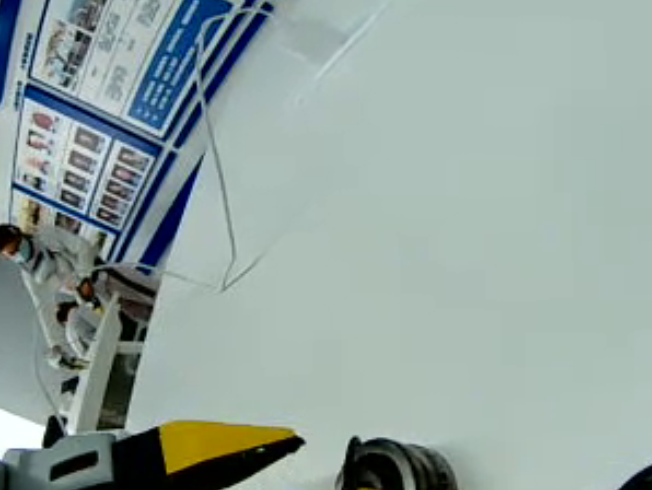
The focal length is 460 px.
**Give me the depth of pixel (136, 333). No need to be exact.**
About 2.1 meters

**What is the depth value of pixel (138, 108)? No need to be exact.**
About 2.6 meters

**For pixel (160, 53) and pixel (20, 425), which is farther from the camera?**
Pixel (20, 425)

